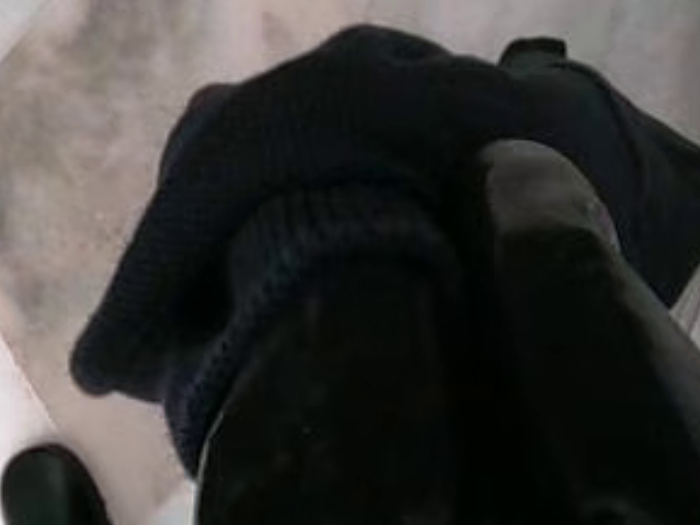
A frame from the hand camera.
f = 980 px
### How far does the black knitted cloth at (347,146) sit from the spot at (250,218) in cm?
~1.1 cm.

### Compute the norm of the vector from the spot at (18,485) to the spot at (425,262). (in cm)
~65.2 cm.

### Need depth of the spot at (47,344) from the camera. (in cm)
~68.2 cm.

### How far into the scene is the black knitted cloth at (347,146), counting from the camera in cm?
~8.4 cm.

